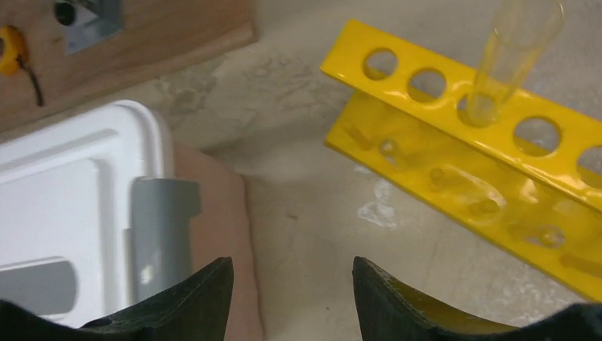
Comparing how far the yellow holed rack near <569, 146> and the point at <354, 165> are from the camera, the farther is the point at <354, 165>.
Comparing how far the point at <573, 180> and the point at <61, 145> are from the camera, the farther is the point at <61, 145>.
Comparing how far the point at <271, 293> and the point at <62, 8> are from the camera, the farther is the point at <62, 8>.
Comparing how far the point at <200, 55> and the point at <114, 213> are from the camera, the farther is the point at <200, 55>.
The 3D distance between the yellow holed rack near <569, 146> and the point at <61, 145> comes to 28.9 centimetres.
